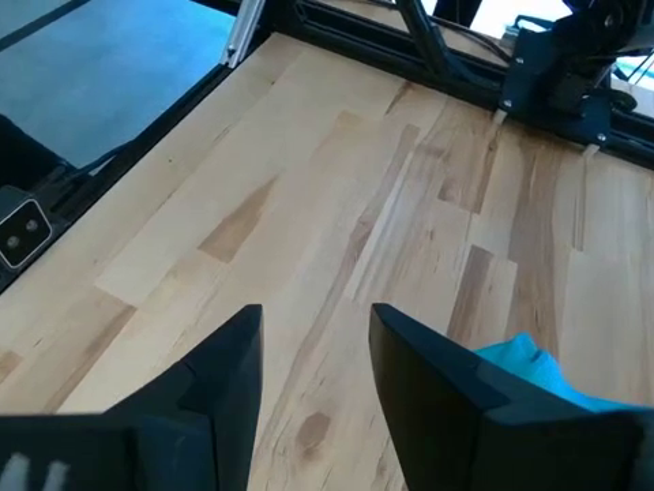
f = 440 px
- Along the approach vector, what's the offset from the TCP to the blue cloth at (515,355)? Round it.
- 18 centimetres
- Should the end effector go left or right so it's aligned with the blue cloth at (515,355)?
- right
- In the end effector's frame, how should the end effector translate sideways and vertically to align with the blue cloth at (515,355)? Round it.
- 16 centimetres to the right, then 13 centimetres down
